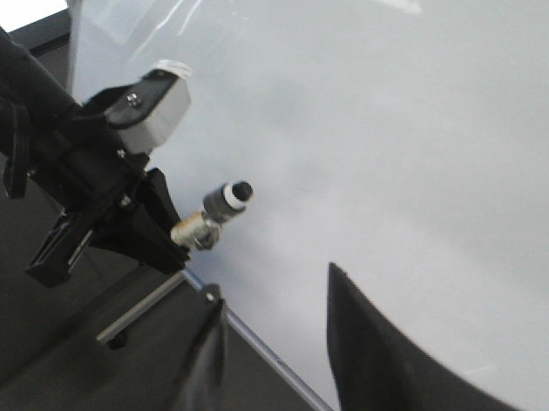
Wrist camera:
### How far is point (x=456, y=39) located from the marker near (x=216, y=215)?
Approx. 21.5 cm.

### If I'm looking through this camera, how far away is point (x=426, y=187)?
Approx. 34.3 cm.

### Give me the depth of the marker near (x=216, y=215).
Approx. 28.7 cm.

